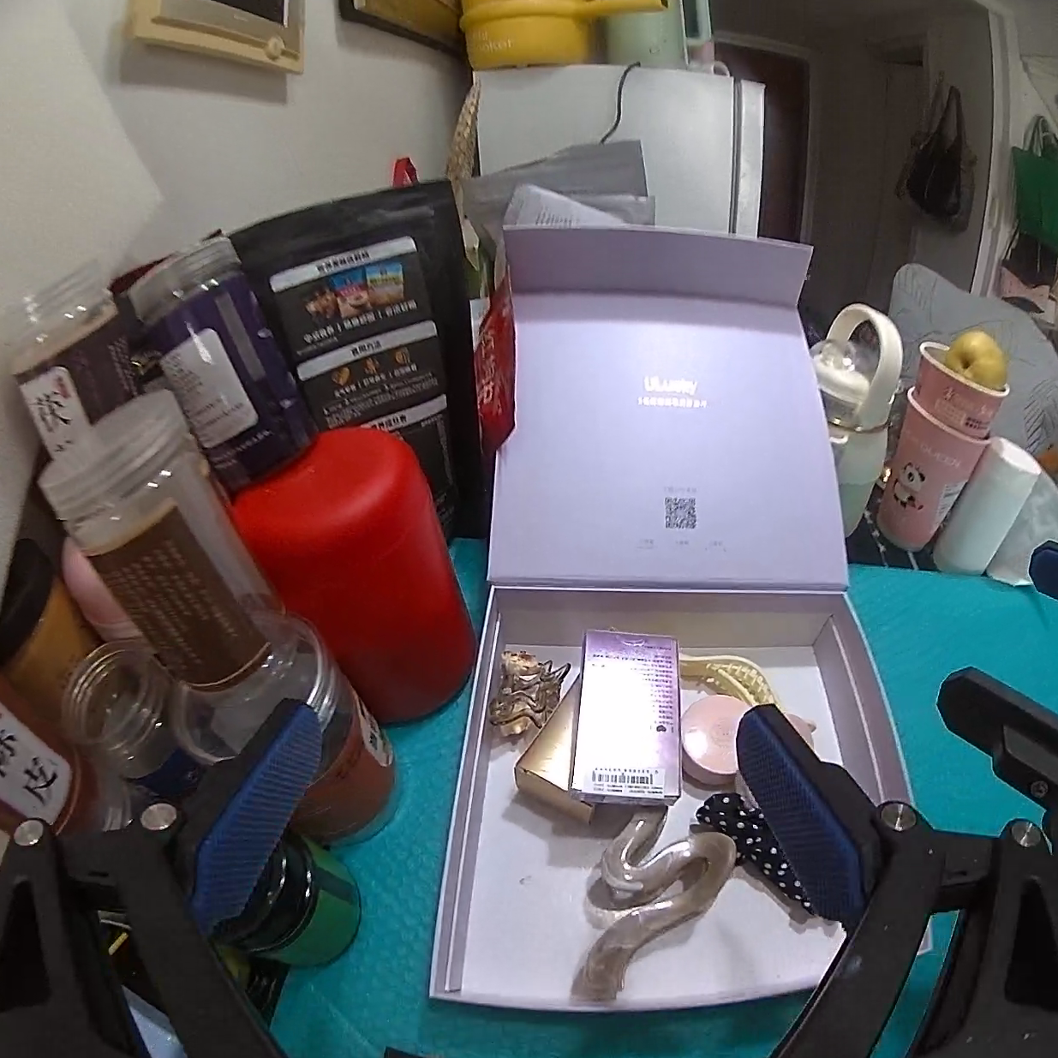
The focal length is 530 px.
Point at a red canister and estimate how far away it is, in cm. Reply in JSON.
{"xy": [355, 567], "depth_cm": 22.0}
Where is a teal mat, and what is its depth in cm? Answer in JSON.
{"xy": [406, 833], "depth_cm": 25.1}
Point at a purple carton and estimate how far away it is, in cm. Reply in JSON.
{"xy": [624, 721], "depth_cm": 23.5}
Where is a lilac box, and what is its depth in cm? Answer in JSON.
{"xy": [859, 713], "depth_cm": 24.8}
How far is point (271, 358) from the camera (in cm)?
22.0
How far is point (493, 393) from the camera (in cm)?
32.7
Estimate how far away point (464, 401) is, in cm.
32.9
